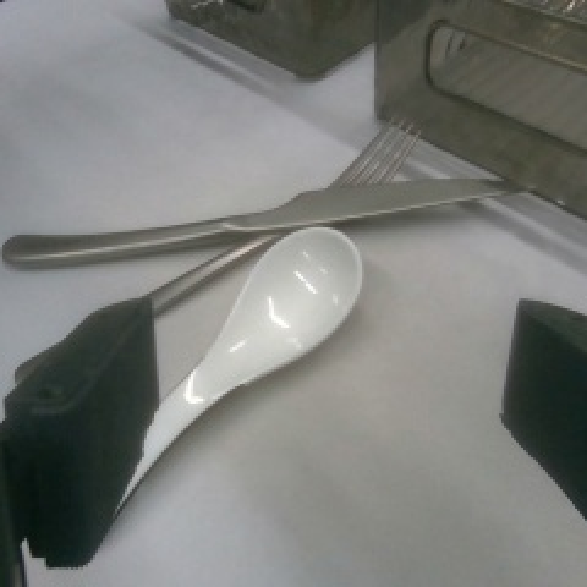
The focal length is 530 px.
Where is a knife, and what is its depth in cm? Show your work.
Location: (336, 204)
Edges: (3, 257), (496, 181)
Apparent size = sqrt((496 - 3)^2 + (257 - 181)^2) = 499 px
Real size: about 21.9 cm
Depth = focal length * real size / apparent size = 530 * 21.9 / 499 = 23.3 cm
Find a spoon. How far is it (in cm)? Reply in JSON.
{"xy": [297, 299], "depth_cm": 20.1}
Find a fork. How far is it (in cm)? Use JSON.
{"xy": [380, 162], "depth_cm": 25.3}
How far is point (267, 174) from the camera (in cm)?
26.1
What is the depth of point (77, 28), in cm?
37.8
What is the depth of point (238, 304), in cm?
20.1
